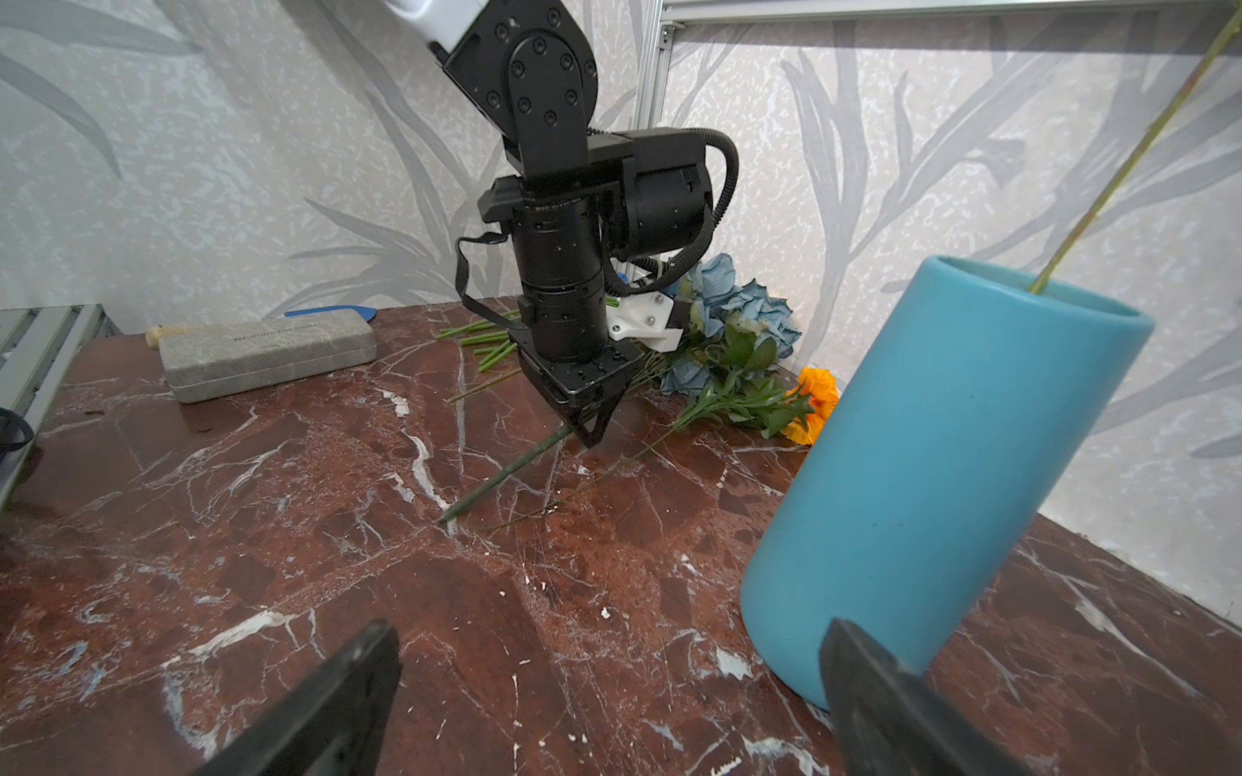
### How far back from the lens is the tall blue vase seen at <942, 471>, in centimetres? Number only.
17.1

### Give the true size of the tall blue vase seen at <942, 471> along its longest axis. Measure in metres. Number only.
0.205

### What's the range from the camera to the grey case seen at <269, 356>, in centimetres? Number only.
40.1

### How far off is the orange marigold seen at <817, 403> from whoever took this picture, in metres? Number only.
0.446

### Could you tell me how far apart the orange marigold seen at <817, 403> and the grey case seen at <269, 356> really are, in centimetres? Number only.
52.8

